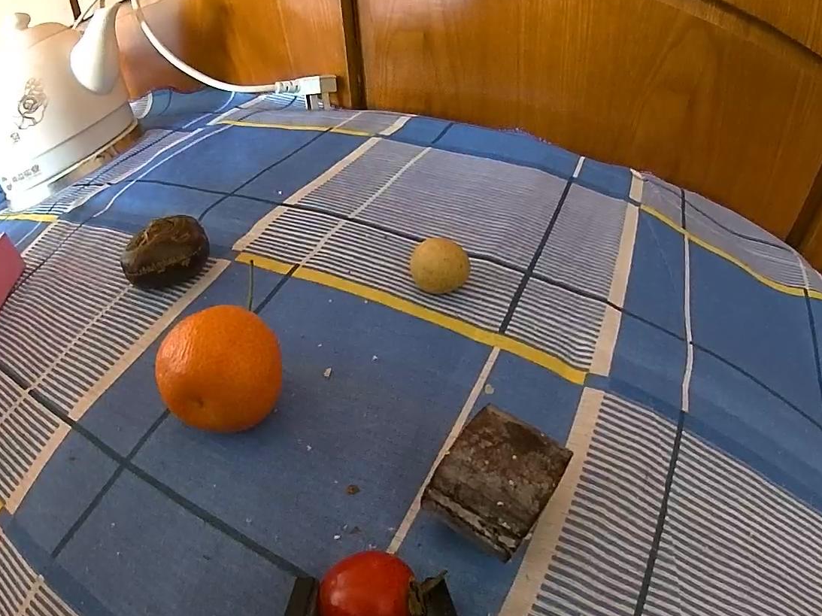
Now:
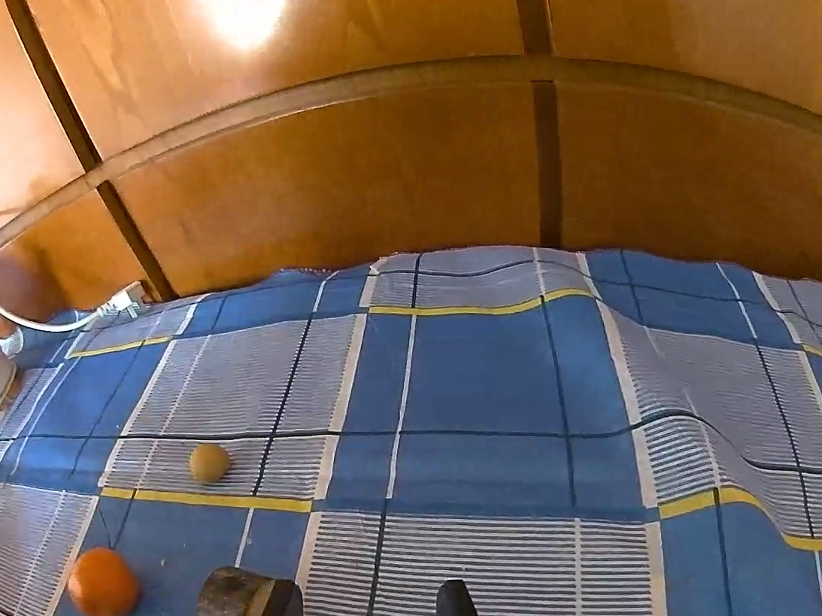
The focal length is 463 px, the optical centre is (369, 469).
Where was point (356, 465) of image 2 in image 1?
[643, 355]
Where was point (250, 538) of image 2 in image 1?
[491, 385]
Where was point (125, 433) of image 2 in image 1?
[291, 202]
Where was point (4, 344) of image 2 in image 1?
[131, 104]
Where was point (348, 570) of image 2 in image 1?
[634, 481]
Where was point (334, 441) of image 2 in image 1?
[615, 314]
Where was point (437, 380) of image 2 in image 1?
[720, 310]
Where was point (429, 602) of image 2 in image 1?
[719, 562]
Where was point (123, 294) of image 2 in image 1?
[313, 80]
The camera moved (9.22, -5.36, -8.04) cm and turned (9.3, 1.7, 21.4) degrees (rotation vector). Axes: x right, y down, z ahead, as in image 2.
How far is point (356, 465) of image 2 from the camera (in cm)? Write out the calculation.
In image 1: (643, 355)
Lens distortion: too large to triangulate
Depth ≈ 24.8 cm
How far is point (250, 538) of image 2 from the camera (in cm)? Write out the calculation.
In image 1: (491, 385)
Lens distortion: small
Corrected for the turn = (491, 385) rotated by (-9.3, -1.7, -21.4) degrees = (450, 425)
Shift in x = 450 − 250 = 200 px
Pixels from centre = 450 − 369 = 81 px
Depth = (focal length × move right − pixels from centre × move ahead) / shift = (463 × 9.22 − 81 × (-8.04)) / 200 = (4268.86 − (-651.24)) / 200 = 4920.1 / 200 = 24.6 cm
